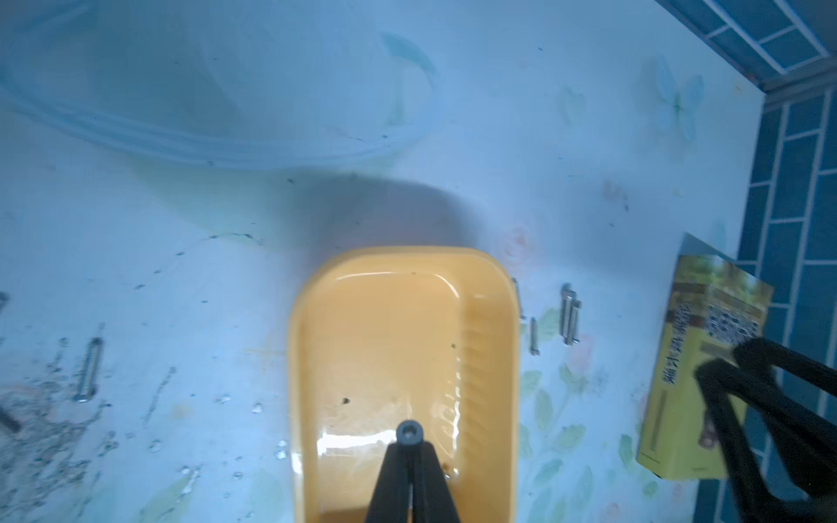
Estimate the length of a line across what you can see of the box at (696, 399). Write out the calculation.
Real size: about 26.8 cm
Edges: (677, 479), (729, 261)
Apparent size = sqrt((729 - 677)^2 + (479 - 261)^2) = 224 px
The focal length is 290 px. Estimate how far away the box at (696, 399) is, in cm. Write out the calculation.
Depth = focal length * real size / apparent size = 290 * 26.8 / 224 = 34.7 cm
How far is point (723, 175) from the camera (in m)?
0.437
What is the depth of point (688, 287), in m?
0.383
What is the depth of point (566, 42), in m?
0.306
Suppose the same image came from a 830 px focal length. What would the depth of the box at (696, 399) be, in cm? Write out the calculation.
Depth = focal length * real size / apparent size = 830 * 26.8 / 224 = 99.3 cm
